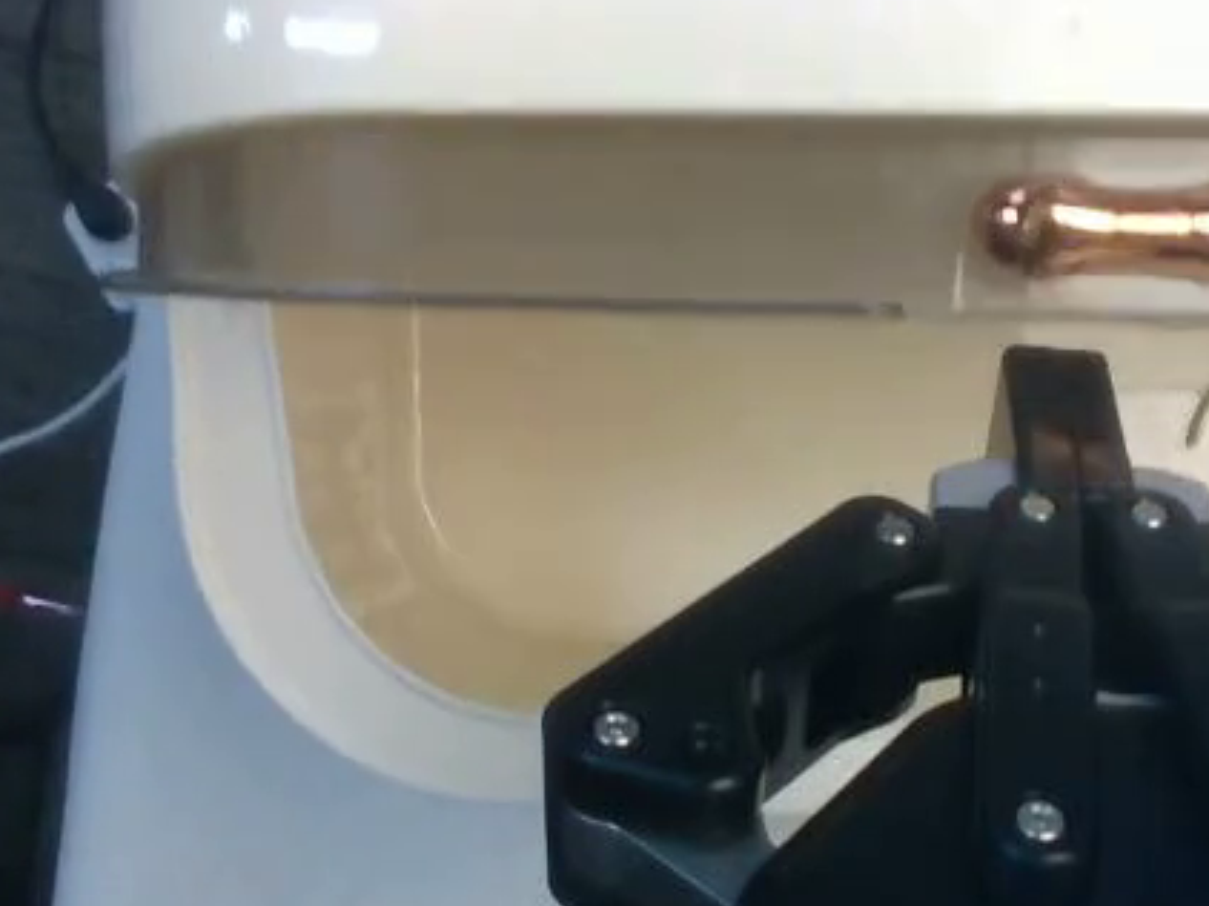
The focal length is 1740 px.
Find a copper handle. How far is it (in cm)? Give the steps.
Position in the image: (1147, 227)
Edge pixels: (1138, 190), (1138, 273)
Size in pixels = 273 - 190 = 83 px
Physical size ≈ 1.1 cm
Depth = focal length · physical size / size in pixels = 1740 · 1.1 / 83 = 23.1 cm
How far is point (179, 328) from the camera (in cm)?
36.1
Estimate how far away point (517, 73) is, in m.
0.234
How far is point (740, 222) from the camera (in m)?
0.247
